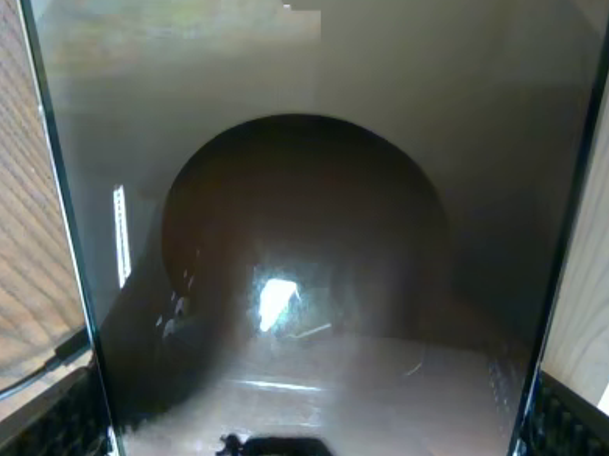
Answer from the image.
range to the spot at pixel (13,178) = 210mm
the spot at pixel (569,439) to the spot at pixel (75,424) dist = 76mm
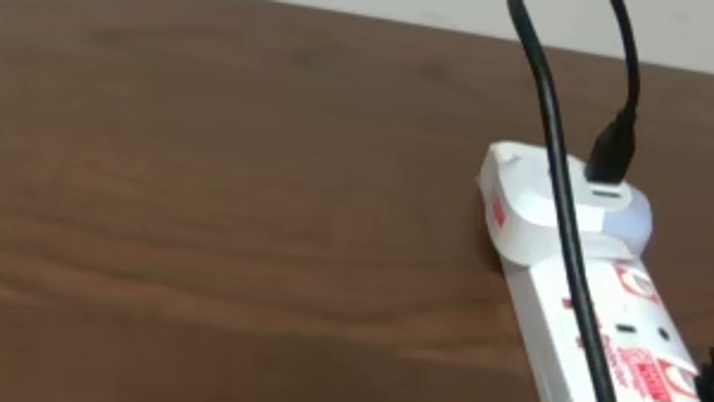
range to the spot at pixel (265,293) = 341mm
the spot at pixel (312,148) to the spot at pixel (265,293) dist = 122mm
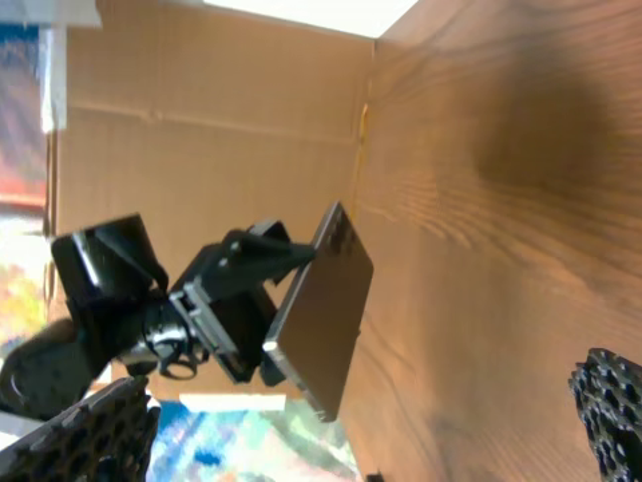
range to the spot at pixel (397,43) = 741mm
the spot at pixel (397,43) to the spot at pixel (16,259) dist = 818mm
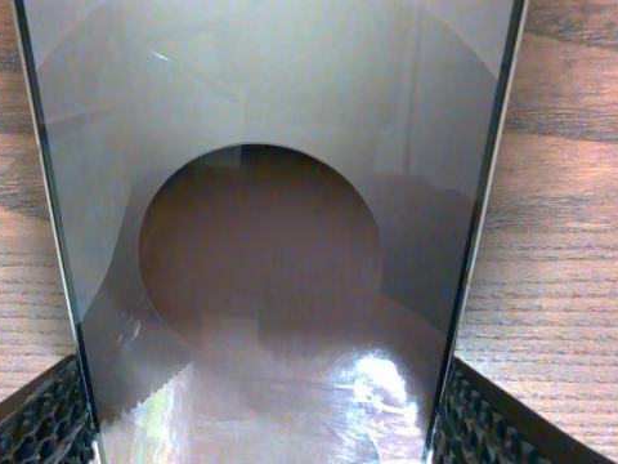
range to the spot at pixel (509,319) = 95mm
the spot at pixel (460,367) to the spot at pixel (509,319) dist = 18mm
